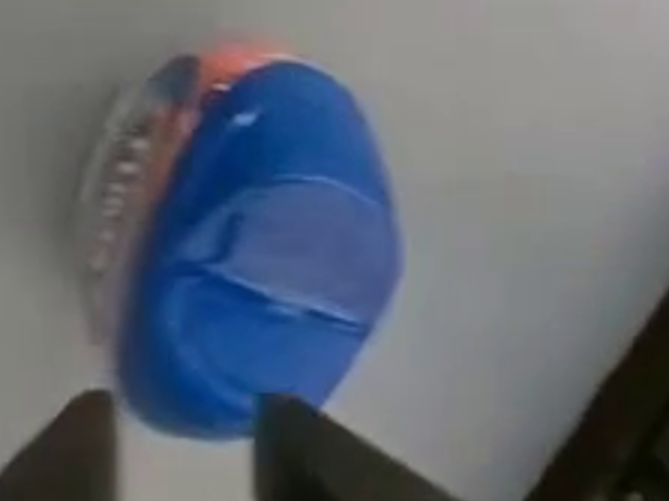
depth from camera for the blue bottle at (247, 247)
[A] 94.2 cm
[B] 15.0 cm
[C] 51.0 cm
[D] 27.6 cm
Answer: B
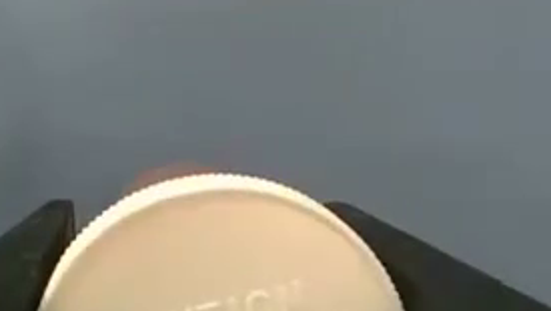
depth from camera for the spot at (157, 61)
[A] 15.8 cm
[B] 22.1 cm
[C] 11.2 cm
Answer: A
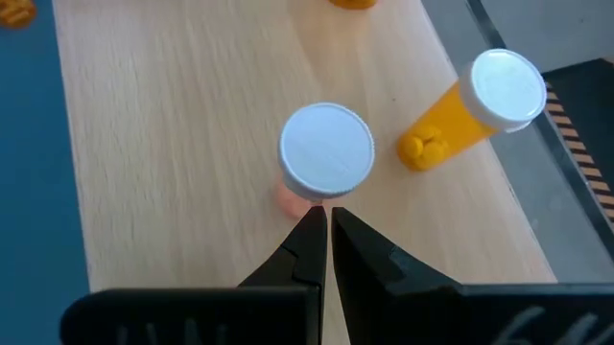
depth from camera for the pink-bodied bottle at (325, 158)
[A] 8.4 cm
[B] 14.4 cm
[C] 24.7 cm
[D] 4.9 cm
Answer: A
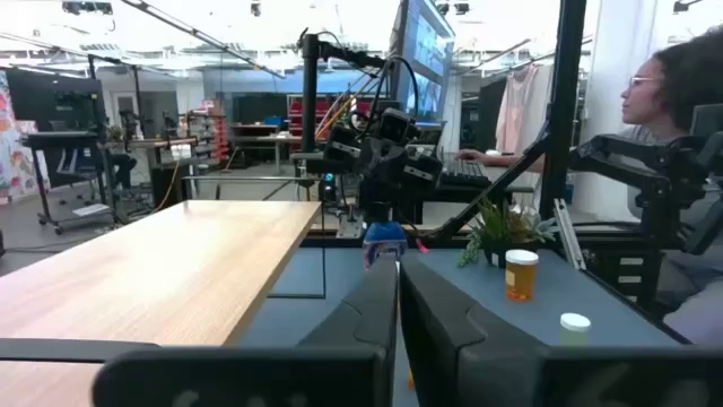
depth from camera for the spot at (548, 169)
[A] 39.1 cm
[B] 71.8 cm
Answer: B
